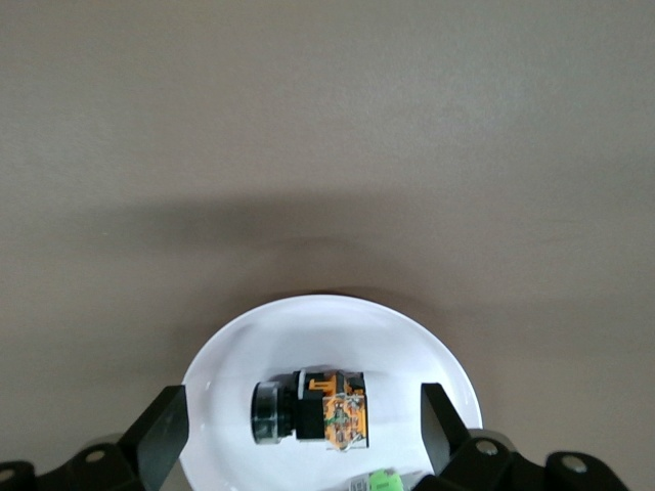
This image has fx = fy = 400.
Q: How far would my fingertips travel in a straight line to get to the plate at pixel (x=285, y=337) in cm? Format: JSON
A: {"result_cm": 8.0}
